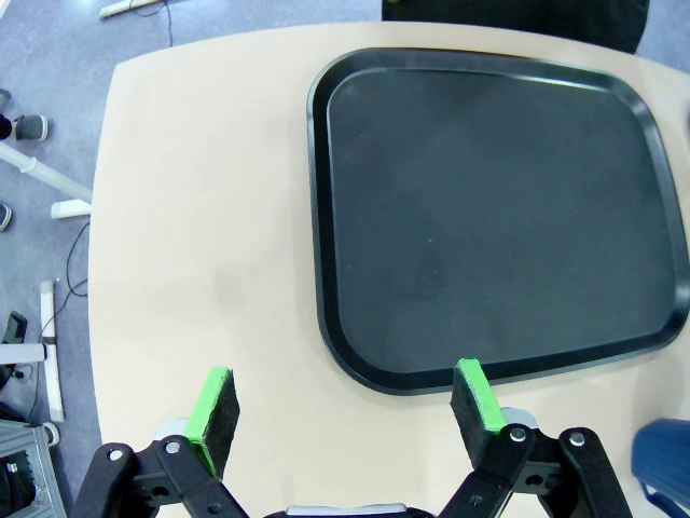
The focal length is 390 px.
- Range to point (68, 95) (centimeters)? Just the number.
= 124.1
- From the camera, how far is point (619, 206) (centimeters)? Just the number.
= 28.2
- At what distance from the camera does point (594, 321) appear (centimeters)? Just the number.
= 26.7
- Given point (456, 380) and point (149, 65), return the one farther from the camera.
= point (149, 65)
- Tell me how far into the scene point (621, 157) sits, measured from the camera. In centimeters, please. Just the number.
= 29.0
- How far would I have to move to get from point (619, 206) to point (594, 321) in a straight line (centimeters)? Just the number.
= 10.6
